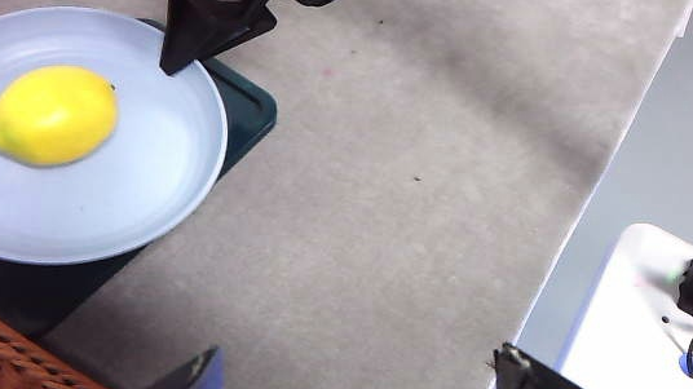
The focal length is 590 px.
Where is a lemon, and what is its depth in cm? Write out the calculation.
Location: (52, 114)
Opposite edges: (52, 66), (52, 164)
Apparent size = 164 - 66 = 98 px
Physical size: about 6.8 cm
Distance = focal length * physical size / apparent size = 590 * 6.8 / 98 = 40.9 cm
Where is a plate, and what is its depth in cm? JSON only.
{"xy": [133, 194], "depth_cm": 42.7}
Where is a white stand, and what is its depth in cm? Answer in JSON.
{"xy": [662, 310], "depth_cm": 45.0}
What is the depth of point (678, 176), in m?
1.685
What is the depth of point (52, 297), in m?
0.386
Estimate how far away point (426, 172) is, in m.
0.491
